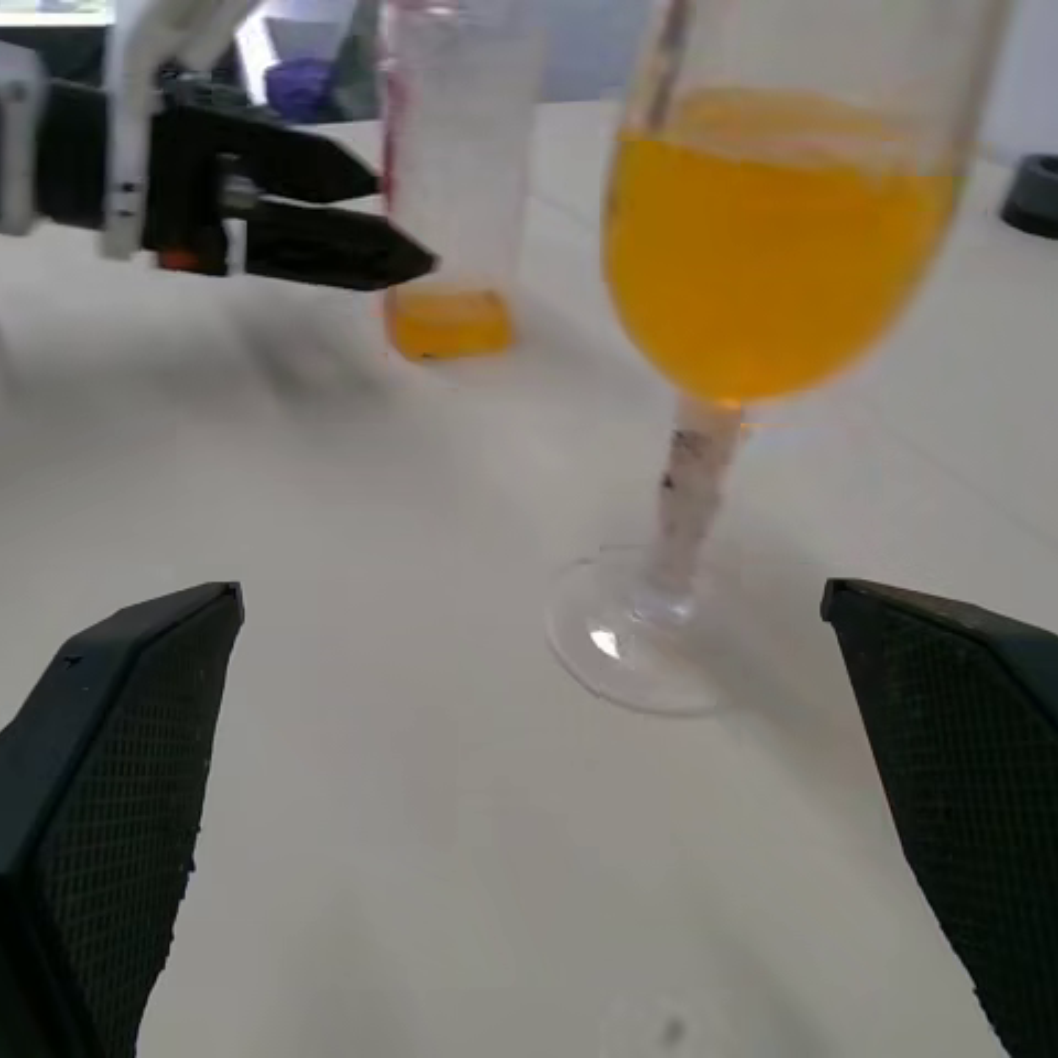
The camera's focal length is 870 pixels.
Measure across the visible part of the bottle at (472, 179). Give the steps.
Real size ≈ 5.9 cm
Opposite edges: (384, 179), (525, 179)
Size in the image = 525 - 384 = 141 px
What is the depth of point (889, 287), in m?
0.161
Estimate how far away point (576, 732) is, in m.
0.223
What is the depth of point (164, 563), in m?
0.265
